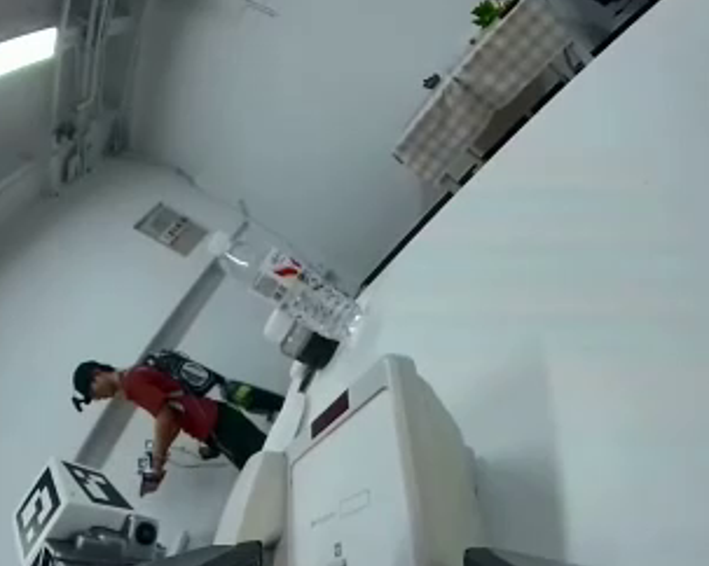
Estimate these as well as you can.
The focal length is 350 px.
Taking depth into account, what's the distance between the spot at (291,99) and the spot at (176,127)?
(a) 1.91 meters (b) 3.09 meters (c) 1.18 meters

(c)

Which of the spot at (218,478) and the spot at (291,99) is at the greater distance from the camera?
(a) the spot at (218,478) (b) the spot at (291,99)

(b)

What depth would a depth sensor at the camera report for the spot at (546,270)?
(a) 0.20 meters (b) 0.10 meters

(a)

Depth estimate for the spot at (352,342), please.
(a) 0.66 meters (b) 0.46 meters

(b)

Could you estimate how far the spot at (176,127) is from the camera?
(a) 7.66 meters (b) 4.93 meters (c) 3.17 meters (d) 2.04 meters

(c)

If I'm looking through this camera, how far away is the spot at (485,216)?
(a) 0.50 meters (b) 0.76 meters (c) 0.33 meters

(c)

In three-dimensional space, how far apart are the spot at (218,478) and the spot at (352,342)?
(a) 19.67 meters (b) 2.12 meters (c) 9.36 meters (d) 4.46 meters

(b)

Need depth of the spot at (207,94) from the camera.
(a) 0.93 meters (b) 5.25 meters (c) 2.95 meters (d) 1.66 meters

(c)

